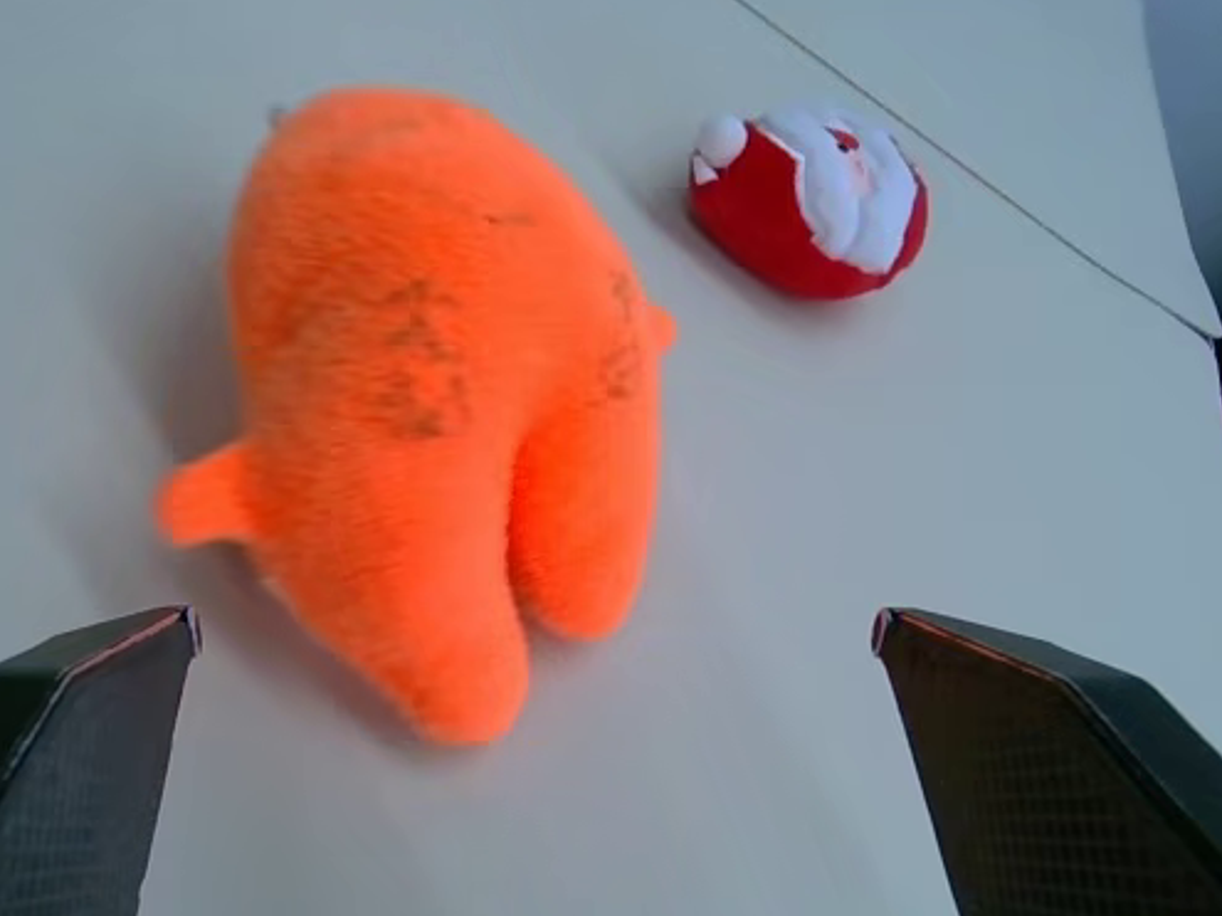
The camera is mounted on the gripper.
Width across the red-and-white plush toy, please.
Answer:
4.9 cm
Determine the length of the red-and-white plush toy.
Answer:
6.9 cm
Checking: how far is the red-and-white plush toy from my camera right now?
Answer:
25.9 cm
